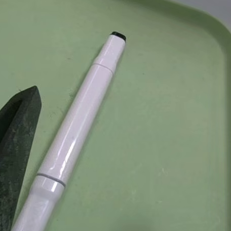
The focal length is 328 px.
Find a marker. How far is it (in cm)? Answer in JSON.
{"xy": [69, 140], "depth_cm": 17.6}
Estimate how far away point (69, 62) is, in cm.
22.1
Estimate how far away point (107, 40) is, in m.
0.226
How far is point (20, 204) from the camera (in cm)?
16.5
